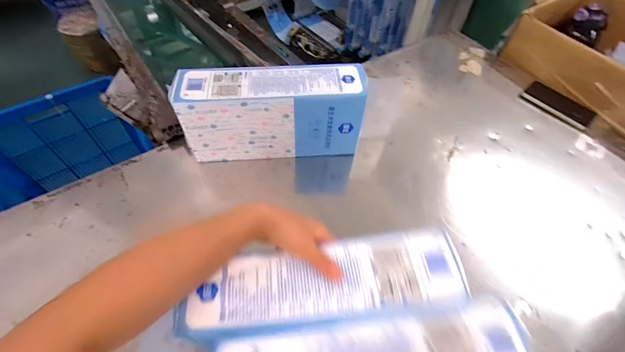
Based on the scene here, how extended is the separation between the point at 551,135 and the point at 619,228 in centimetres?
22.9

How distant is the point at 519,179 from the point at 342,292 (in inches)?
20.97

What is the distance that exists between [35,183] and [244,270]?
1454mm

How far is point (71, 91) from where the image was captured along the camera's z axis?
4.130 feet

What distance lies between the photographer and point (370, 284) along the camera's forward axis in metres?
0.351

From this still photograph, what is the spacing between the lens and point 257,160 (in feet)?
2.123

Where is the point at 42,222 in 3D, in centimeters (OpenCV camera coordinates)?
(-46.9, 8.1, 54.2)

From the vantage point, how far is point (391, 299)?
0.343 meters

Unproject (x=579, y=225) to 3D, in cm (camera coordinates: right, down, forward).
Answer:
(51.6, 9.5, 60.3)

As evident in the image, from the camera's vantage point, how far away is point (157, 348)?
55.3 cm

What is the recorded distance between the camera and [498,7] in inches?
53.24

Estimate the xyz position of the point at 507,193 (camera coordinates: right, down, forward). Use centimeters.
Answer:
(41.5, 3.7, 66.5)

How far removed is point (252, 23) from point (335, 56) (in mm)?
617

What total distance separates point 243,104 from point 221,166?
0.611ft

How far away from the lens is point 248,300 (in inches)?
13.22

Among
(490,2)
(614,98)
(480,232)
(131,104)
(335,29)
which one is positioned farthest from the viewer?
(335,29)

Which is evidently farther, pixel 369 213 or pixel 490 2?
pixel 490 2

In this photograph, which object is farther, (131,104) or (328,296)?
(131,104)

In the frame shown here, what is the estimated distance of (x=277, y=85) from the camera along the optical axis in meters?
0.538

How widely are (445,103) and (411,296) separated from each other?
0.557 metres

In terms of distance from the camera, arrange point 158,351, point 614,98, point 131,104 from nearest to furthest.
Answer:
point 158,351
point 614,98
point 131,104

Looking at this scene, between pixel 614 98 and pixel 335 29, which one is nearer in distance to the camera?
pixel 614 98

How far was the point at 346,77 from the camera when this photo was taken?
55.4cm
